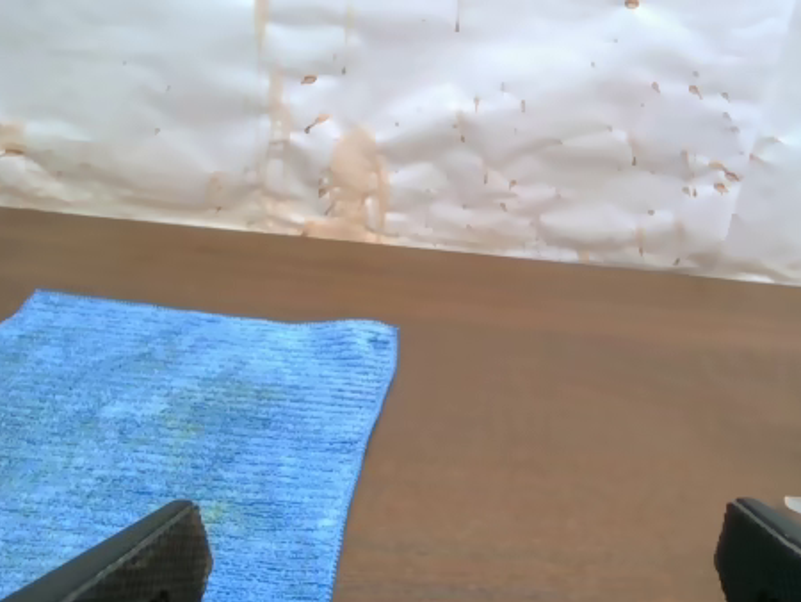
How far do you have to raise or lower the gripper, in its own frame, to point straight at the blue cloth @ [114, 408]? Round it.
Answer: Down: 0.13 m
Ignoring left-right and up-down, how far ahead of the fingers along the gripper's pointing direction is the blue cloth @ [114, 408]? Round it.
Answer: Around 0.21 m
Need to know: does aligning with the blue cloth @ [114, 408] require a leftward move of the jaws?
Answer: Yes
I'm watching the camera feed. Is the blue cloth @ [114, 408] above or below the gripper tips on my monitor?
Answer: Above
